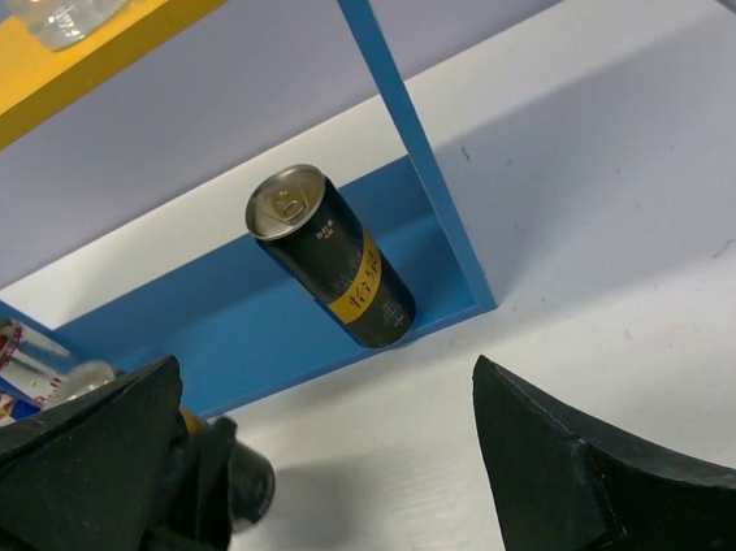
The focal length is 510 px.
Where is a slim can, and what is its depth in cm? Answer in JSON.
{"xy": [12, 356], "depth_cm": 38.3}
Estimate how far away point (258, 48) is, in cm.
55.9
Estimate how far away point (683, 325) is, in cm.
30.8
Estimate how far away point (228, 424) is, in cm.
29.5
